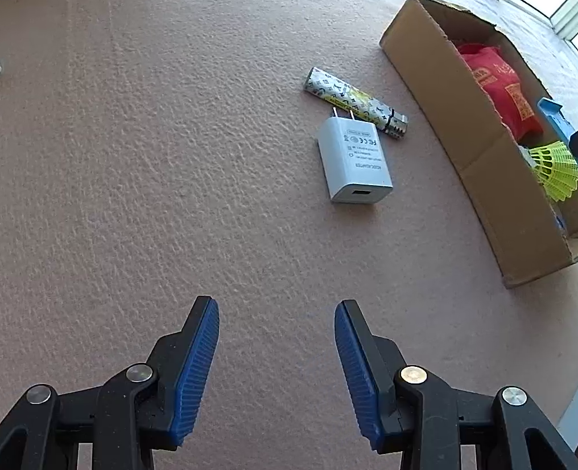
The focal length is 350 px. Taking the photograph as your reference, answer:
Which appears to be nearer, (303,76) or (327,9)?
(303,76)

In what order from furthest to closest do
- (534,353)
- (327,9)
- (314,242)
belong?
(327,9) > (534,353) > (314,242)

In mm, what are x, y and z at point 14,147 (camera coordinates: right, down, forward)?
(-154, -47, 147)

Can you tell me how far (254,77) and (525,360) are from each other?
294mm

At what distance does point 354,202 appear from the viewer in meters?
0.208

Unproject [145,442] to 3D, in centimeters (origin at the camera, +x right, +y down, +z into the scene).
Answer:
(-3.3, 5.0, 6.7)

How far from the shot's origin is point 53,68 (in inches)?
6.78

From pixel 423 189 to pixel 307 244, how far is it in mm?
106

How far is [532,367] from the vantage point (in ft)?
0.707

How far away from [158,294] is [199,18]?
8.38 inches

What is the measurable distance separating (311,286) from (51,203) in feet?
0.465

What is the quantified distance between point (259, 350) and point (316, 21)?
28.1 cm

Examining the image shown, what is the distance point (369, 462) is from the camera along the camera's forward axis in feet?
0.500

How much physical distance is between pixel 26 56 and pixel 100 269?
168mm

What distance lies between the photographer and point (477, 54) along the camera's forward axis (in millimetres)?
289

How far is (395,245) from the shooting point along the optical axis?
0.688 ft

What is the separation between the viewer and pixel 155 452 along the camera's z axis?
0.124 metres

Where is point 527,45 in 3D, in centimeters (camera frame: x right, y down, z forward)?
(56.8, -43.2, 59.1)

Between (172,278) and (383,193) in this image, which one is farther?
(383,193)

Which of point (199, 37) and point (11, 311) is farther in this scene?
point (199, 37)

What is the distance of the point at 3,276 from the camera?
0.125m

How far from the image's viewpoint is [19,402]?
0.199 ft

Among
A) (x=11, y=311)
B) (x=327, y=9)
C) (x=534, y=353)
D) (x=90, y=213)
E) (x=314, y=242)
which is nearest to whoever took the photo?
(x=11, y=311)
